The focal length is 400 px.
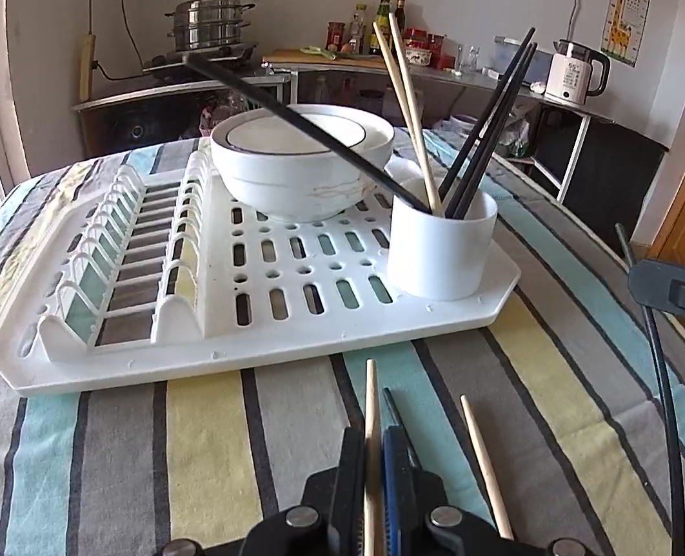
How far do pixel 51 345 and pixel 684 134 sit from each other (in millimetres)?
2291

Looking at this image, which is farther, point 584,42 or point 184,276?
point 584,42

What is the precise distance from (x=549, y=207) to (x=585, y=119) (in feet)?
3.454

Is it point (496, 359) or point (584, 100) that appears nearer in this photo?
point (496, 359)

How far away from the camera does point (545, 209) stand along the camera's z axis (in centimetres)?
41.6

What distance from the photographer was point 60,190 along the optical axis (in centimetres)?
41.9

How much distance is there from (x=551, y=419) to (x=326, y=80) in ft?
4.771

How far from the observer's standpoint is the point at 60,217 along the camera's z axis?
1.106 feet

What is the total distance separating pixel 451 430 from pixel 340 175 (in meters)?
0.189

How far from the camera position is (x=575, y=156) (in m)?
1.228

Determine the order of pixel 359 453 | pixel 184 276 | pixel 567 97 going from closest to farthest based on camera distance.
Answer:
pixel 359 453
pixel 184 276
pixel 567 97

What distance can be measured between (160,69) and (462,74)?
3.366ft

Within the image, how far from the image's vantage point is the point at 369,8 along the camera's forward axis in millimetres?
1299

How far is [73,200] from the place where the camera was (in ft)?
1.293

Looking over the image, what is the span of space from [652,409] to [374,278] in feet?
0.729

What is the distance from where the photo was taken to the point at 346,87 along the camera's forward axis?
1.408m

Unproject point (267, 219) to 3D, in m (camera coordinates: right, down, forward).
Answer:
(-0.065, -0.052, 0.340)

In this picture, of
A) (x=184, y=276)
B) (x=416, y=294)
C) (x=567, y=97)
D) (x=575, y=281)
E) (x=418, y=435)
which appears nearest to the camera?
(x=418, y=435)

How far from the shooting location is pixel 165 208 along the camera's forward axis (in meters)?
0.356

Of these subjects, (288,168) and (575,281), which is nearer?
(288,168)

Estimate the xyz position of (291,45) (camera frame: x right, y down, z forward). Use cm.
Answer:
(-21.6, -93.7, 138.3)

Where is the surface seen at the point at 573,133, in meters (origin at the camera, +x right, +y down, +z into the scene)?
(0.879, -0.601, 1.293)

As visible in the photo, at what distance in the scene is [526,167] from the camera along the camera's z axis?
5.135 feet
